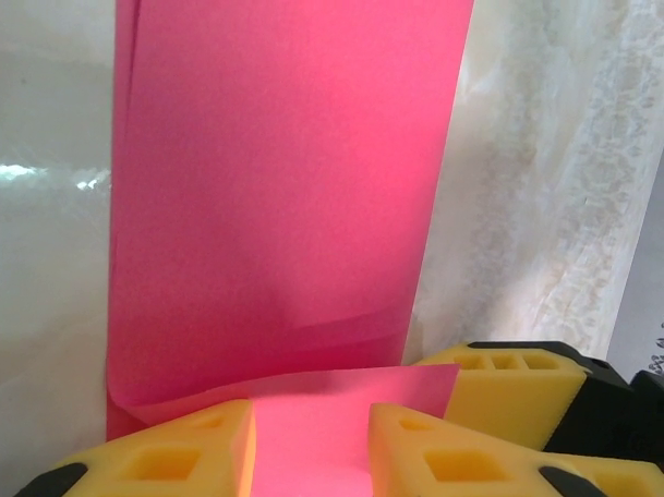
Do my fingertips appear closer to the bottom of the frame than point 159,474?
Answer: no
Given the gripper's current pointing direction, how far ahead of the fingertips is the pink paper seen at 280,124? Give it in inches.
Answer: 0.9
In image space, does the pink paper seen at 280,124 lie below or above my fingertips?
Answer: above
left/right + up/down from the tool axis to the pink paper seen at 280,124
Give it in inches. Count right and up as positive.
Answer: (-0.3, 2.3)
